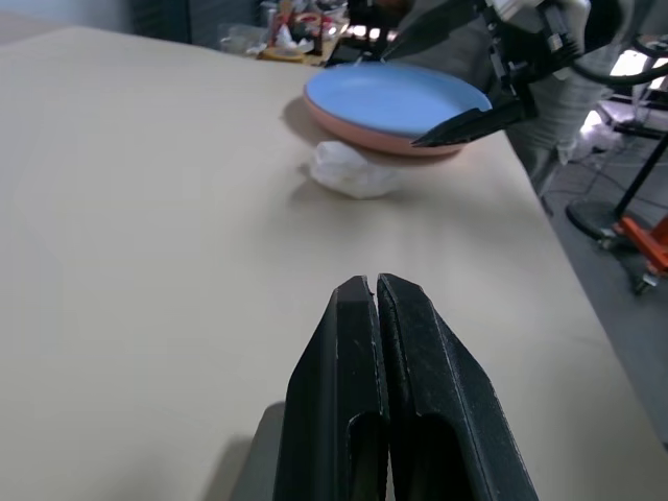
1. How far is the surface at column 354, row 367 from where the picture was taken, in millimeters? Roughly is fine.
Roughly 63 mm from the viewpoint.
2. At which pixel can you see the pink plate, and how far away, in millimeters? If it isn't there, say "unknown".
column 365, row 135, 355 mm
3. How far does the surface at column 472, row 125 lie from the point of view of this shot, in millimeters? Roughly is fine.
281 mm, roughly.
